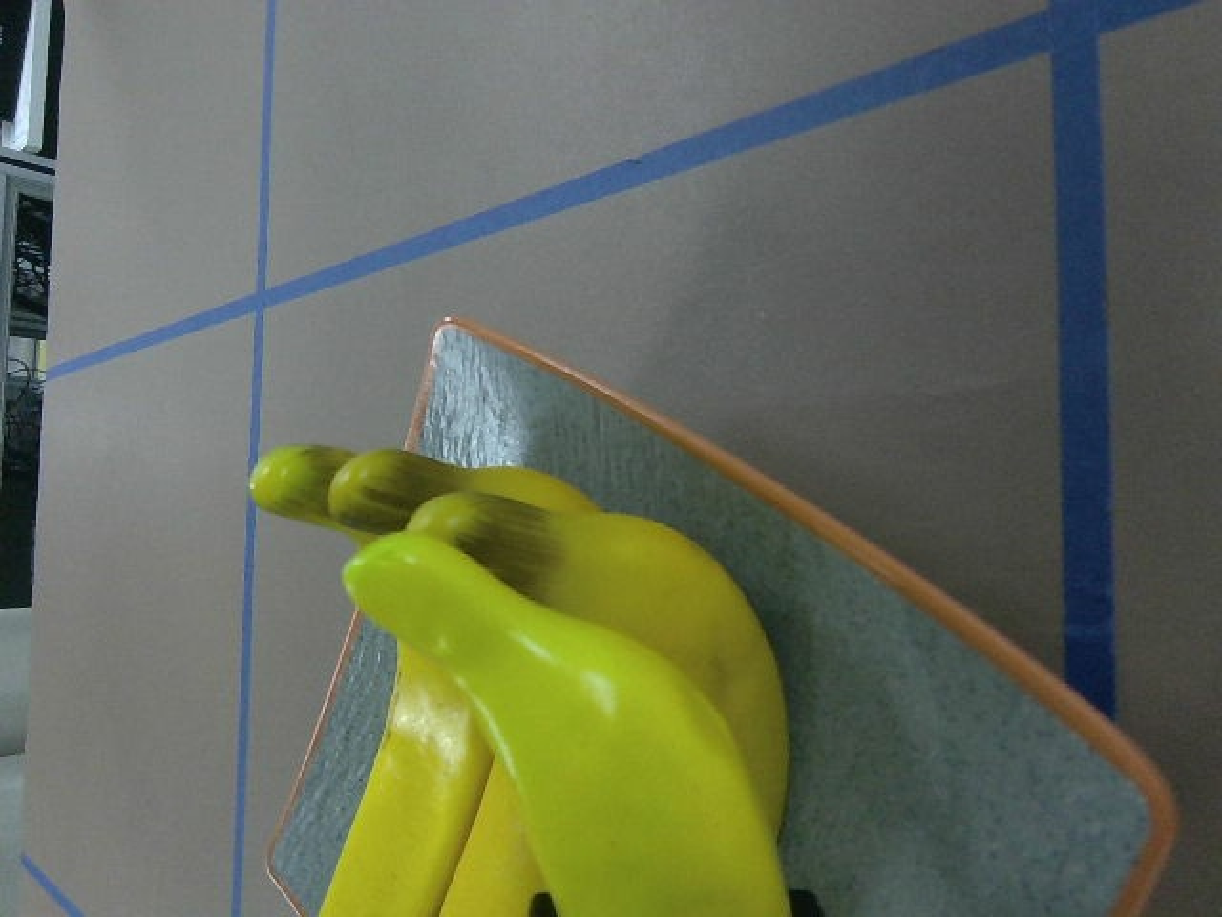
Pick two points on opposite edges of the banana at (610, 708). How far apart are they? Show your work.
Actual span: about 2.9 cm
Edge pixels: (510, 775), (674, 666)
Span in pixels = sqrt((674 - 510)^2 + (775 - 666)^2) = 197 px
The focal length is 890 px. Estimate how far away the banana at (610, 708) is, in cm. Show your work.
Distance from the camera = focal length * actual span / span in pixels = 890 * 2.9 / 197 = 13.1 cm
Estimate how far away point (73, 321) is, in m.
0.715
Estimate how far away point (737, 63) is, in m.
0.265
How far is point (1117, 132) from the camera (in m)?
0.193
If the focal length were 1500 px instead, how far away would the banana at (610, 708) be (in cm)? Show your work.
Distance from the camera = focal length * actual span / span in pixels = 1500 * 2.9 / 197 = 22.1 cm
